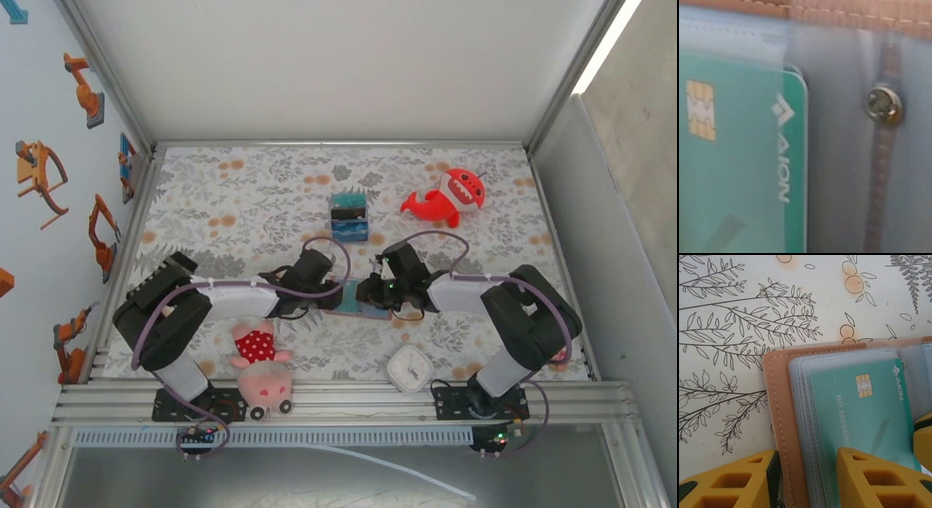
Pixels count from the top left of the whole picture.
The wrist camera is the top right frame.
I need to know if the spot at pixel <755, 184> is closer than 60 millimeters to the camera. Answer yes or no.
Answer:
No
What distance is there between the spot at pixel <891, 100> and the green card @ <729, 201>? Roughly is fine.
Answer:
46 millimeters
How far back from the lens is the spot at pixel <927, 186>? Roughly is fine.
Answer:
81 millimeters
